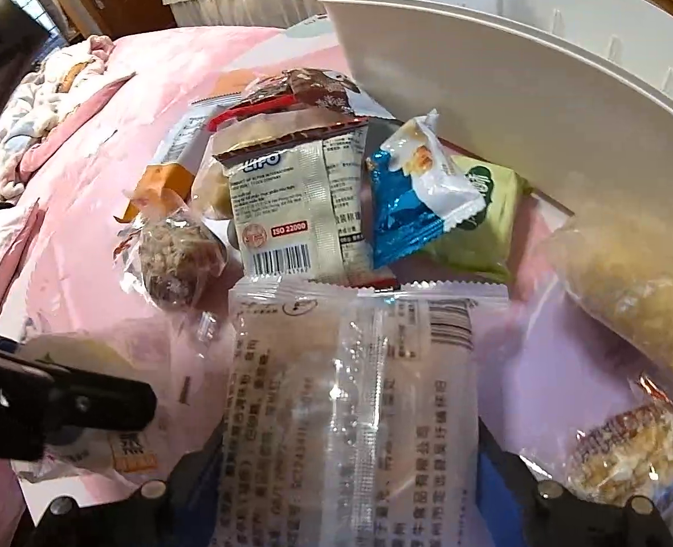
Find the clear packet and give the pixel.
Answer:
[349,419]

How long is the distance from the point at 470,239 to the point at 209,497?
12.9 cm

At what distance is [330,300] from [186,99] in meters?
0.312

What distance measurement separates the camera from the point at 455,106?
0.489 feet

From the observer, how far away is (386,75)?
164 mm

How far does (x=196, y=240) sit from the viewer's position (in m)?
0.157

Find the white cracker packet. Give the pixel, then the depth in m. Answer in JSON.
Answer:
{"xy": [301, 201], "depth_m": 0.145}

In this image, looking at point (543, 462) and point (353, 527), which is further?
point (543, 462)

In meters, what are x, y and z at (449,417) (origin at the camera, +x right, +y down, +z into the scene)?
(0.031, 0.039, 0.086)

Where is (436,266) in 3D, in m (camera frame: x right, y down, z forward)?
(0.043, -0.004, 0.147)

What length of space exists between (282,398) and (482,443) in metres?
0.060

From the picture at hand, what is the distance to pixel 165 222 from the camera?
17.2 cm

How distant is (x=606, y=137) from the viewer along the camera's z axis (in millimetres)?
94

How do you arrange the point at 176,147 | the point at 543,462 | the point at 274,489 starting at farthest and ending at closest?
the point at 176,147 > the point at 543,462 > the point at 274,489

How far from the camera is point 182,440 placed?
0.134 meters

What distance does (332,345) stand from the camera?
0.327ft

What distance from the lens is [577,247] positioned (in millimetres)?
110

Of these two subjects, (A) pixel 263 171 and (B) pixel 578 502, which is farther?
(A) pixel 263 171

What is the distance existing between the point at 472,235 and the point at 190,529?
13.9cm
